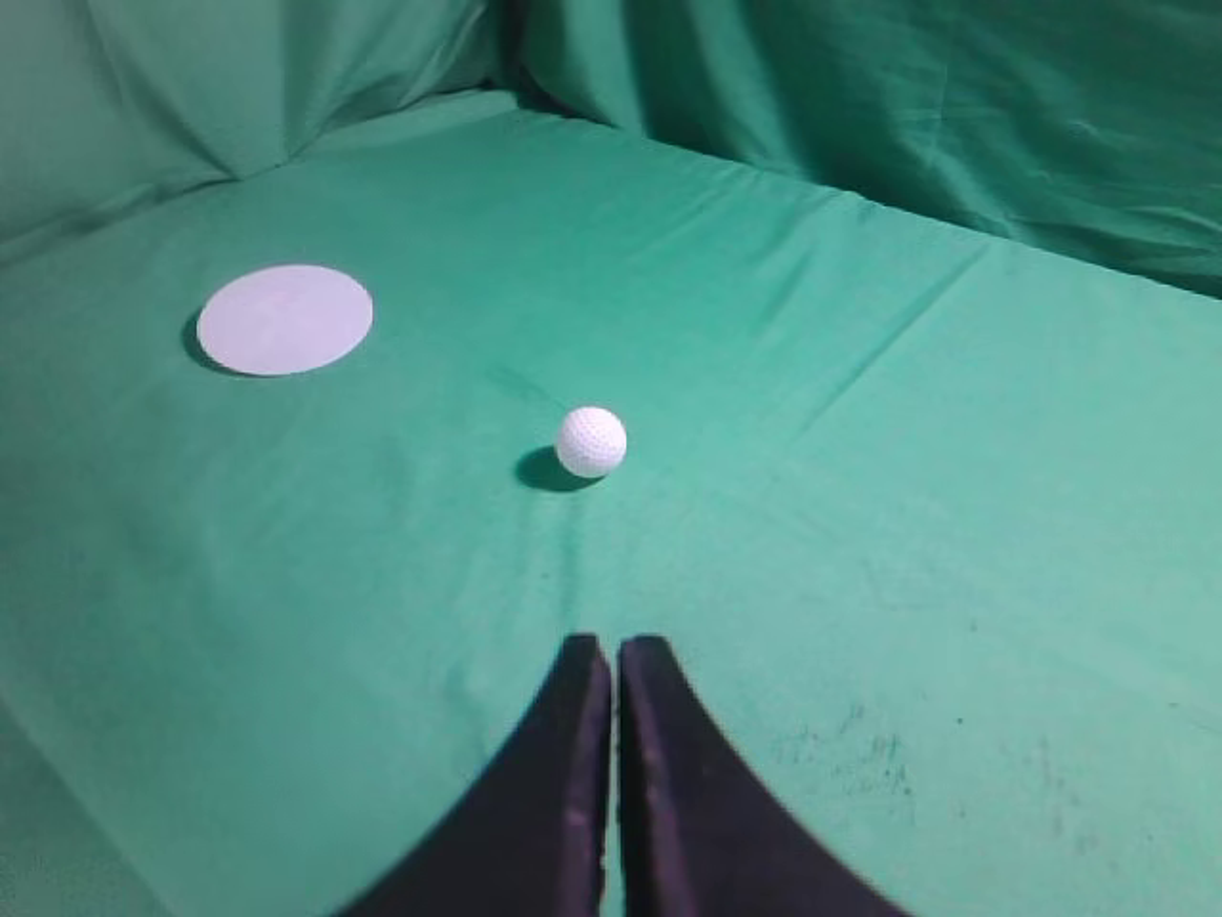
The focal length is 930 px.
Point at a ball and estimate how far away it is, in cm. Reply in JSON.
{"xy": [592, 440], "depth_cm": 52.0}
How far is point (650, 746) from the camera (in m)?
0.088
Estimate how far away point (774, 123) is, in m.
0.845
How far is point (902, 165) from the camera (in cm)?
78.7
